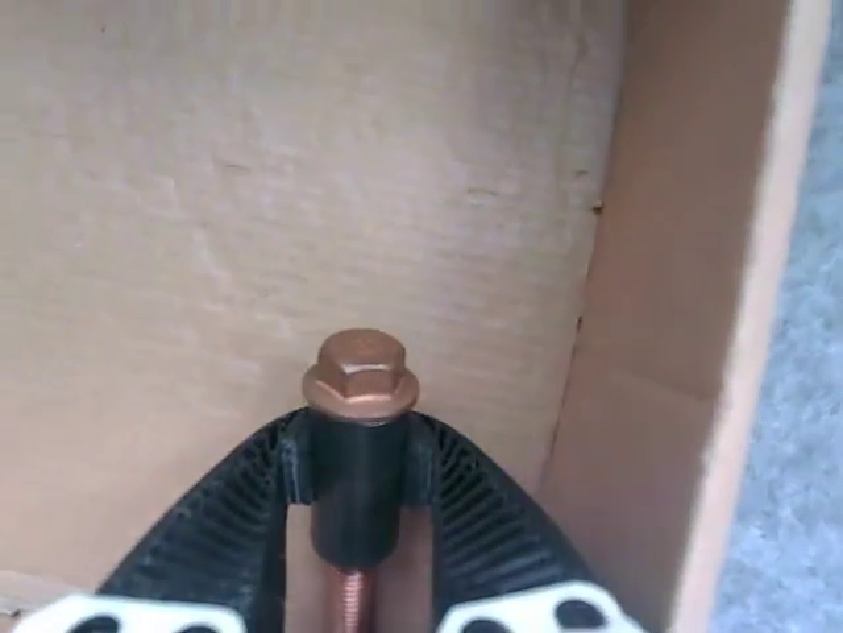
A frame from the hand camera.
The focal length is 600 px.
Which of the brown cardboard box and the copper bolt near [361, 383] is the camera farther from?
the brown cardboard box

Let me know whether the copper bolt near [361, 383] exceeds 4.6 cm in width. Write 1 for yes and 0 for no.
0

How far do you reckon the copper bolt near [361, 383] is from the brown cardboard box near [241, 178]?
6.5 cm

